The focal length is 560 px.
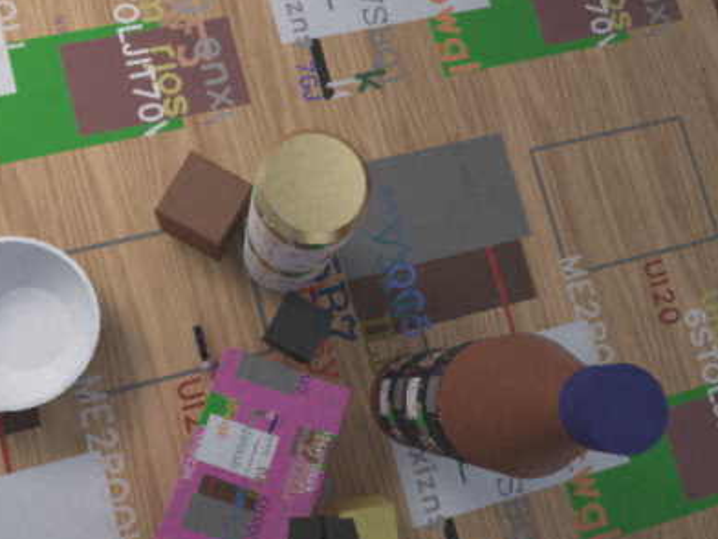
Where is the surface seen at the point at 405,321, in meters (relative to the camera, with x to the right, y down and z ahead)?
(0.029, 0.037, 0.387)

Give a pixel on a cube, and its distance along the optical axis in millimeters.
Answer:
(372, 527), 320 millimeters

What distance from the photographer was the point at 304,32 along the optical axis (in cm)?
41.5

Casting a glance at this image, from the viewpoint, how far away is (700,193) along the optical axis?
46.5cm

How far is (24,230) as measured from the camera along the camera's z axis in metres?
0.337

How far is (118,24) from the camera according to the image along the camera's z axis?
0.382 meters

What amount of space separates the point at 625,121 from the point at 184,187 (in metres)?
0.333

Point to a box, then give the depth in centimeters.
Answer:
(251, 468), 29.9 centimeters

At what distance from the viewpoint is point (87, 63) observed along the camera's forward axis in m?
0.371

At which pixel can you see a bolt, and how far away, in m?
(202, 349), 0.343 m

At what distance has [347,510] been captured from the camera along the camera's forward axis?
32.0 cm

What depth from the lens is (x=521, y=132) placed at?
440 millimetres

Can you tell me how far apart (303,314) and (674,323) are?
0.278 meters

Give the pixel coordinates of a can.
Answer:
(303, 208)

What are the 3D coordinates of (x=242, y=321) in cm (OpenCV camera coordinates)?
(-7.8, 3.5, 36.0)

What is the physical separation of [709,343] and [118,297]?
419 mm

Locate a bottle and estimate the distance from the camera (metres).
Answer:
[517,406], 0.218 metres

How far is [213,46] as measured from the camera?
0.396m
